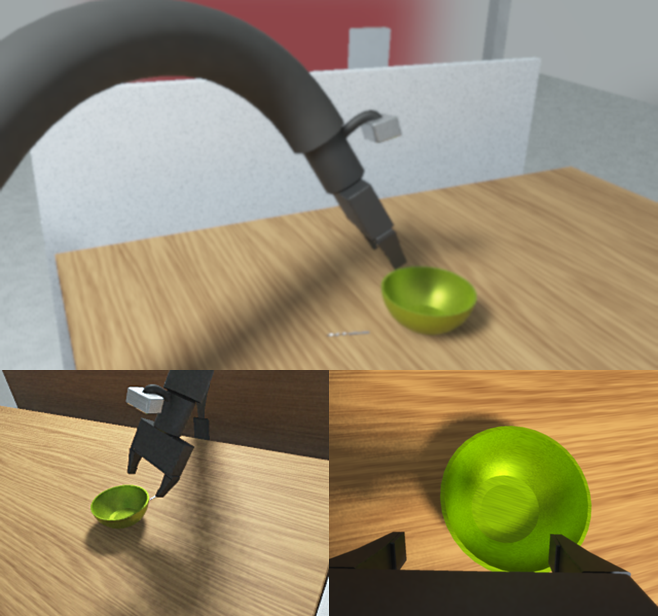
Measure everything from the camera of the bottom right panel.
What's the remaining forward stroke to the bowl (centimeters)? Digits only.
9.6

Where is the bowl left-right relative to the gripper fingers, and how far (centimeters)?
2.6 to the right

